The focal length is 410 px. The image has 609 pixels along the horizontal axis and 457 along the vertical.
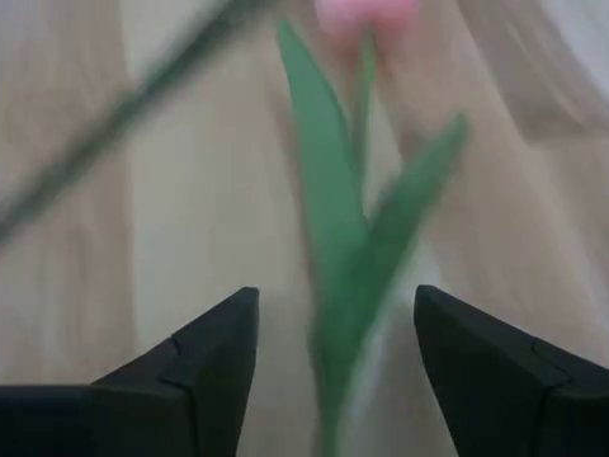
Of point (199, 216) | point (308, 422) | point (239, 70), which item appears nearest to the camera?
point (308, 422)

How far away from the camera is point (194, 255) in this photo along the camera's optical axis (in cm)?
11.8

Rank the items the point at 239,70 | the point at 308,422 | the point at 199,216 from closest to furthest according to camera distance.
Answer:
the point at 308,422 → the point at 199,216 → the point at 239,70

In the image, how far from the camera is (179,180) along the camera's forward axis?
12.8 centimetres

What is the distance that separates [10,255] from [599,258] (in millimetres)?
173

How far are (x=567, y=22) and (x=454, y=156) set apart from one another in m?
0.083

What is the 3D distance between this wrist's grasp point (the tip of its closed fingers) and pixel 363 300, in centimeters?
1.0

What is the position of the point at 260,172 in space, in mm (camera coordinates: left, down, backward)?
(14, -18, -130)

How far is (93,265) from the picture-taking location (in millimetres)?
116

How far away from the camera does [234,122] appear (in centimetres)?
13.7

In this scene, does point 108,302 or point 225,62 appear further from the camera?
point 225,62

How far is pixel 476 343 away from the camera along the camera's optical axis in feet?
0.250

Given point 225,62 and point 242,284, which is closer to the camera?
point 242,284

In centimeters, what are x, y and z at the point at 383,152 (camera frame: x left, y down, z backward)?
(-2.6, -2.5, -13.4)

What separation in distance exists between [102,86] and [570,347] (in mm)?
167

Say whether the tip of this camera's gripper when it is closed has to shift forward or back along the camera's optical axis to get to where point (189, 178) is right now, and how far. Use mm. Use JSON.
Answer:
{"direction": "forward", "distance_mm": 19}

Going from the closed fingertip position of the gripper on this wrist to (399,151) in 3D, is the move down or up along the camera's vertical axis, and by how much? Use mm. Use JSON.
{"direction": "up", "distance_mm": 44}

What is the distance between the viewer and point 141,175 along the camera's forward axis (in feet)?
0.419

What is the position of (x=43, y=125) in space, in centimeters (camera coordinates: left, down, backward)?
(8.6, -3.4, -13.4)

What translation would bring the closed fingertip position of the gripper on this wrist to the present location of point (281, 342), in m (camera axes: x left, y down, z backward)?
(0.015, 0.011, -0.001)

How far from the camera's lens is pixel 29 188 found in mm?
124

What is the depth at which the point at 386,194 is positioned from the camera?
12.9cm

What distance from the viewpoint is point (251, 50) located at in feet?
0.491

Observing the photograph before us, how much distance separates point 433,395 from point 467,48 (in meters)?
0.123

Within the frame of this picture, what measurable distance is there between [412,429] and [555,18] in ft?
0.532

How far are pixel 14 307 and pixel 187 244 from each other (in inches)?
1.94
